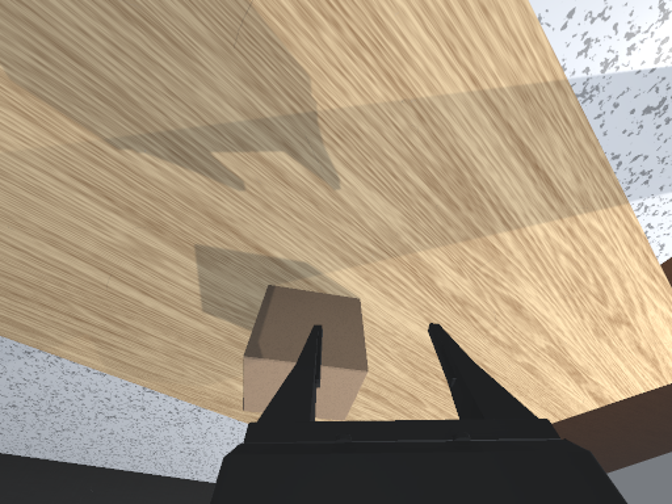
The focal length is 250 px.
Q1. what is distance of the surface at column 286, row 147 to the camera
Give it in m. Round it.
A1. 0.14 metres

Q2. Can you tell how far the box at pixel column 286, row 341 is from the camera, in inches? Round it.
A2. 6 inches

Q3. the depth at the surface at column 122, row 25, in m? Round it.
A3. 0.11 metres

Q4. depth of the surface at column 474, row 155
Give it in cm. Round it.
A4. 15 centimetres

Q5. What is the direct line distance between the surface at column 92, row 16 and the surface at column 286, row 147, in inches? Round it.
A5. 4 inches

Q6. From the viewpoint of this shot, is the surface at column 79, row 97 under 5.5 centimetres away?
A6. nope

